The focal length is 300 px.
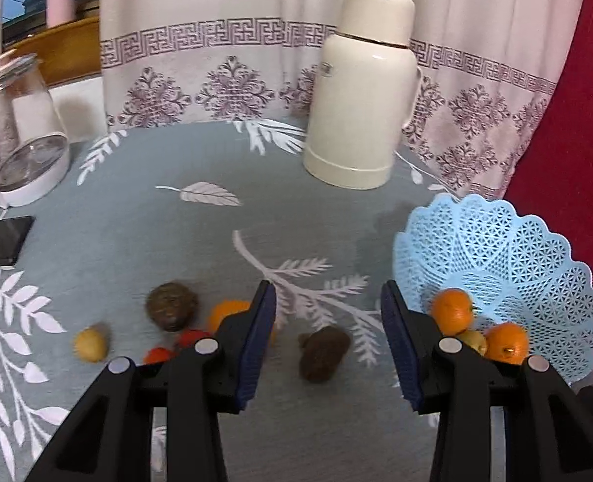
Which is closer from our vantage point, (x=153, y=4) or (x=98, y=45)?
(x=153, y=4)

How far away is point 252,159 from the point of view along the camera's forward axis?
1.324ft

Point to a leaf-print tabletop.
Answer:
(182,211)

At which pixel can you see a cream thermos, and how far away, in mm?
(362,88), 295 mm

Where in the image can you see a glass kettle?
[14,132]

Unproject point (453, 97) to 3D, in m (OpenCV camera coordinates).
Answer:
(0.390, -0.355, 0.623)

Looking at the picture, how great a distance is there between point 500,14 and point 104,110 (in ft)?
2.87

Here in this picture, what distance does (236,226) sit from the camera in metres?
0.30

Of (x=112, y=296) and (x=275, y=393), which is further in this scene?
(x=112, y=296)

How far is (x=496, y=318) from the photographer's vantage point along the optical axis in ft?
0.75

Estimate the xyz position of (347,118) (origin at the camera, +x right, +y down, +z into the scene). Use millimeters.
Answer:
(57, -140, 322)

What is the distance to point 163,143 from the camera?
0.41 m

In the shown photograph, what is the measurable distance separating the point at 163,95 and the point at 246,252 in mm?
389

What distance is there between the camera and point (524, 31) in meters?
0.49

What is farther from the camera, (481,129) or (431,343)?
(481,129)

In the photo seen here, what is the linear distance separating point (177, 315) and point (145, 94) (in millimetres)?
434

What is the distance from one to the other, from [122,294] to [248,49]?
0.43 m

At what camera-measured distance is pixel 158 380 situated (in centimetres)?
7.1

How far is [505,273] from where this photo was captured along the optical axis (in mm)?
263

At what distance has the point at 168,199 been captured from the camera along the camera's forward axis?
0.32 metres
